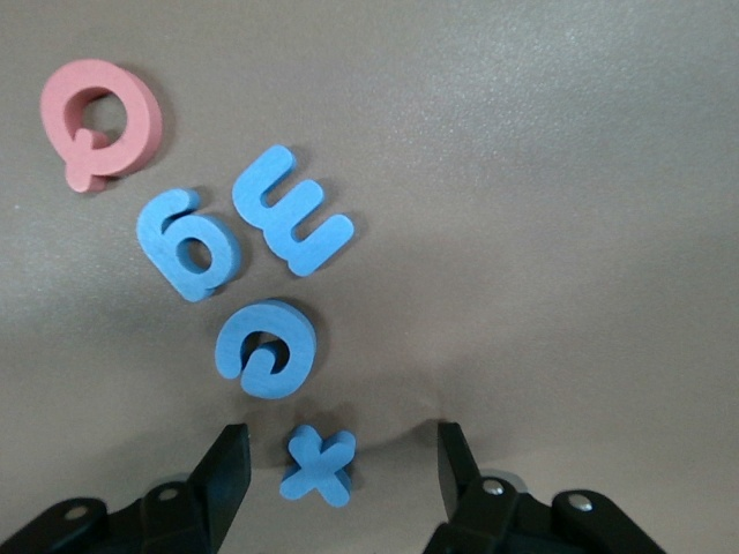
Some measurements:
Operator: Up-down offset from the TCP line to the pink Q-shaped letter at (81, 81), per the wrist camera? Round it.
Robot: Approximately 12cm up.
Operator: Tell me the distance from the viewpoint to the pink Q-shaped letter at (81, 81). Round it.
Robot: Estimated at 13cm.
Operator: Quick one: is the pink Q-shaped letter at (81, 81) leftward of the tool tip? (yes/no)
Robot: yes
